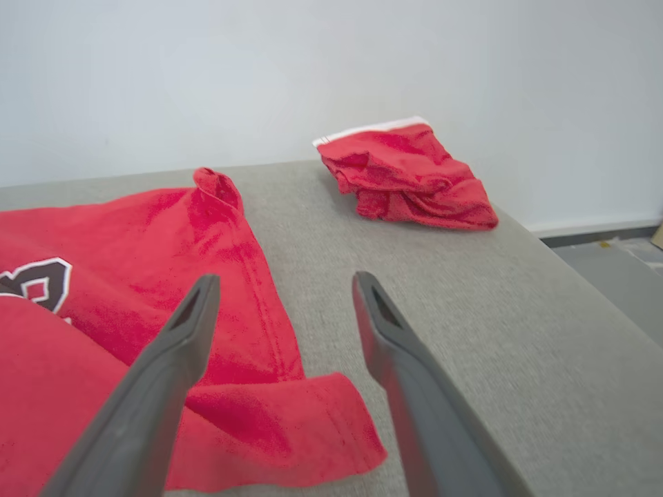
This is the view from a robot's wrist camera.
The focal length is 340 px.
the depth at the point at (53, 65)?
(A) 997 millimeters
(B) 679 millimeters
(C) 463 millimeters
(C) 463 millimeters
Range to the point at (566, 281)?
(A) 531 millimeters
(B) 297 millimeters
(B) 297 millimeters
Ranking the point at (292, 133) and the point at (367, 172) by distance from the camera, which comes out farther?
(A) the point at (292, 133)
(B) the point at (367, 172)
(A) the point at (292, 133)
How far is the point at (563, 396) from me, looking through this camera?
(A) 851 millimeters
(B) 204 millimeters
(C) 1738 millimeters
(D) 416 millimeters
(B) 204 millimeters
